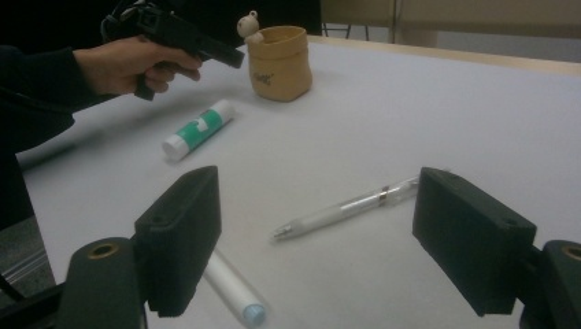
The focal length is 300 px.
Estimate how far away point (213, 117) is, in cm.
34.6
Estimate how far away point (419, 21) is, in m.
1.60
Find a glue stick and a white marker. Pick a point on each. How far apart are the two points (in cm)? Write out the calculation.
Glue stick: at (196, 132), depth: about 32.8 cm
White marker: at (229, 284), depth: about 18.6 cm
Difference in the image plane: about 12.8 cm
Depth difference = 32.8 - 18.6 = 14.2 cm
Straight-line distance = sqrt(difference in the image plane^2 + depth difference^2) = sqrt(12.8^2 + 14.2^2) = 19.1 cm
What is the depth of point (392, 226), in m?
0.21
